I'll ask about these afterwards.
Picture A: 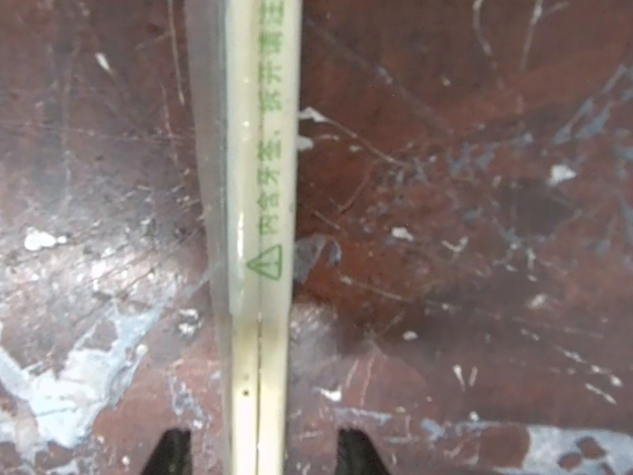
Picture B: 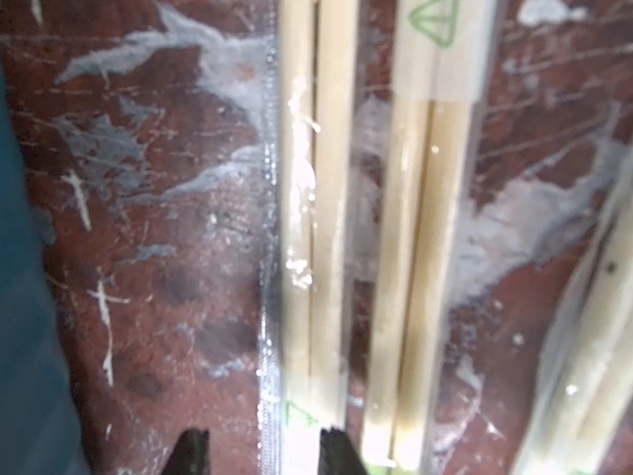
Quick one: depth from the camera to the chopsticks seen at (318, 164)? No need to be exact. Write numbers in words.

Nine centimetres

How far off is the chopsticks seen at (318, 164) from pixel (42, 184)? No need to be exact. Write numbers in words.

Six centimetres

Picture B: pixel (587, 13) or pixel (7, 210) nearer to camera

Pixel (587, 13)

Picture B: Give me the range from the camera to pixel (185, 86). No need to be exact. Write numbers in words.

Nine centimetres

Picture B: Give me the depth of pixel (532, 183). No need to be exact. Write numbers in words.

Nine centimetres

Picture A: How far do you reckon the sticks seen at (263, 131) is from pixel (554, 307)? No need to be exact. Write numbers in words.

Seven centimetres

